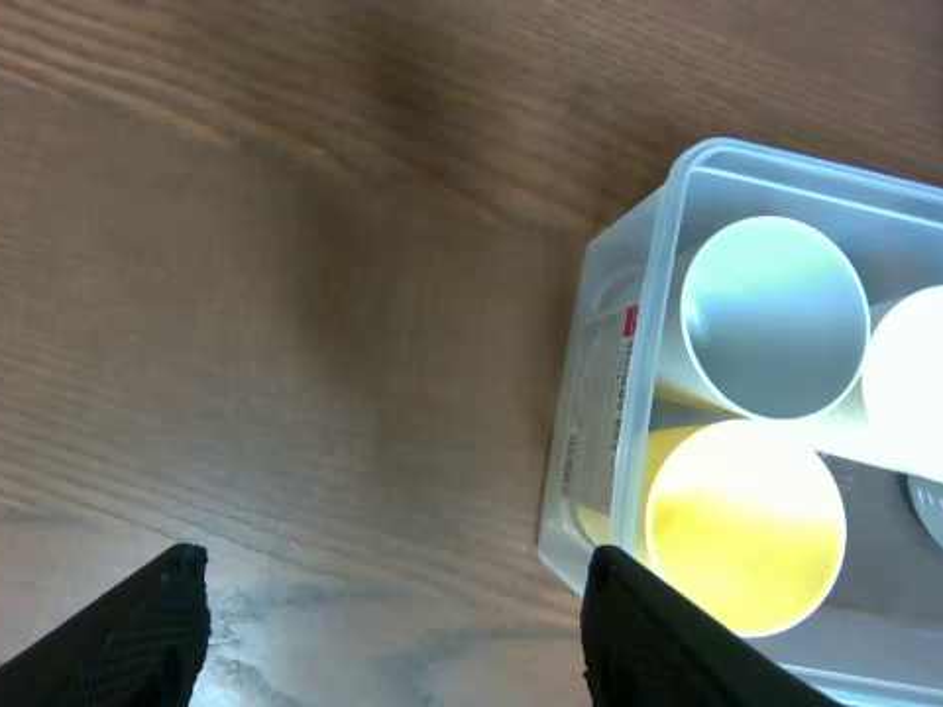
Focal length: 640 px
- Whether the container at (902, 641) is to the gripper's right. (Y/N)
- Y
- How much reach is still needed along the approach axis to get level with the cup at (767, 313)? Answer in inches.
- 6.7 in
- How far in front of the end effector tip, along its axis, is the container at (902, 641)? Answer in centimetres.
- 15.5 cm
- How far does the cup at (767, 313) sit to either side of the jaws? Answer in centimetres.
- 15.6 cm right
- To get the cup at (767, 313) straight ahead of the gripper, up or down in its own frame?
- down
